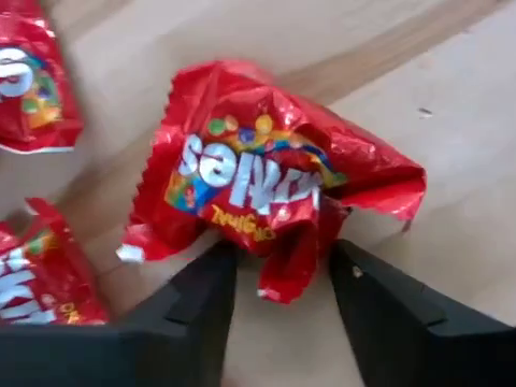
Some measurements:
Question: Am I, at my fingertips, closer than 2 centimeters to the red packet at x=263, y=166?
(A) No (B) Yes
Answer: (A)

